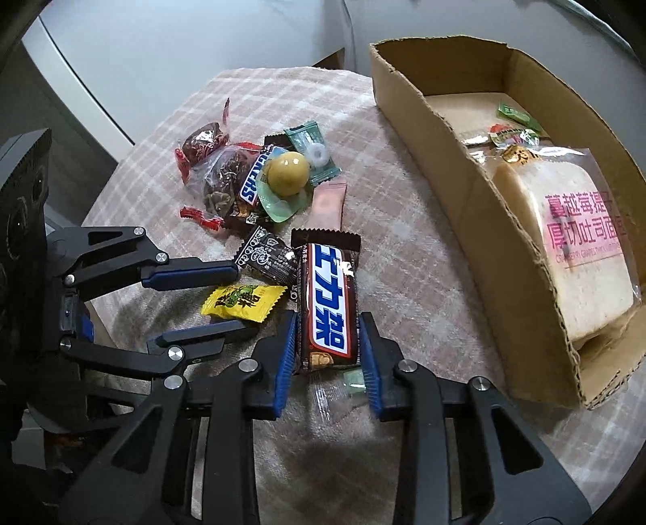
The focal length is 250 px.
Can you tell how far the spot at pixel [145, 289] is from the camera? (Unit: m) roughly 0.162 metres
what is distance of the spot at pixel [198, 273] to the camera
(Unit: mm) roughly 130 millimetres
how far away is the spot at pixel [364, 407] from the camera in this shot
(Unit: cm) roughly 10.6 centimetres
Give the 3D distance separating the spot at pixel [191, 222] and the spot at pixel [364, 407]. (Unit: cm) roughly 17.9 centimetres
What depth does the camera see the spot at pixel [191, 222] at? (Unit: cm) roughly 18.0 centimetres
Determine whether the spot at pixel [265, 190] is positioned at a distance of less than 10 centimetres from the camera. no
